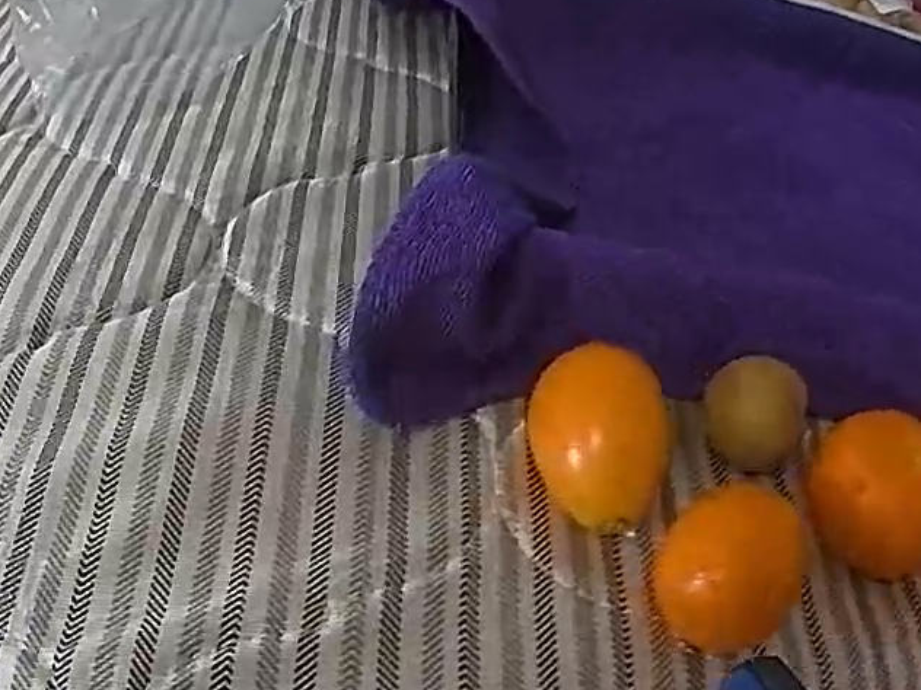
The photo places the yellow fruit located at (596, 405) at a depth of 18.1 centimeters.
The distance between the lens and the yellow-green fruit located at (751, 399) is 19.2 centimeters.
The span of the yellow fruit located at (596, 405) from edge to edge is 3.1 centimeters.
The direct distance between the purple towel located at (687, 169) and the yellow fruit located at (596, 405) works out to 14.0 centimeters.
